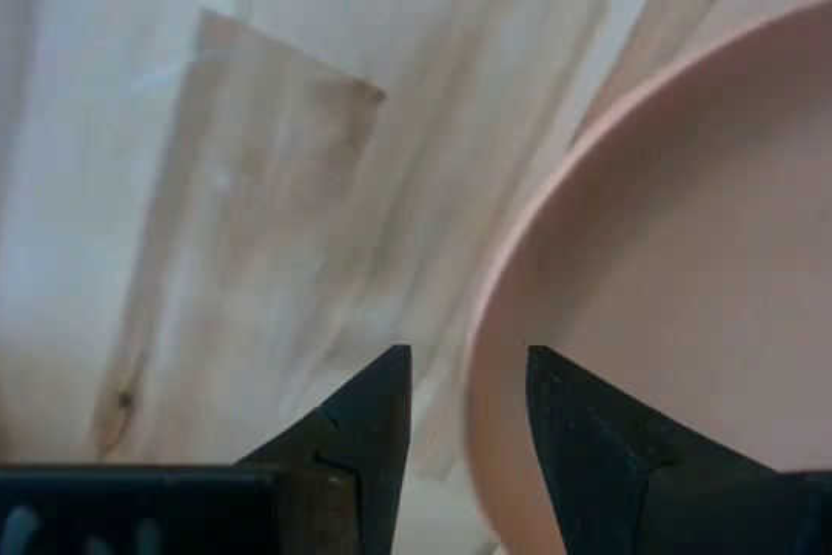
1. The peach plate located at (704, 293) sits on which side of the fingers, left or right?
right
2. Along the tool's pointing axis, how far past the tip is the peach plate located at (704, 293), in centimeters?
3.2
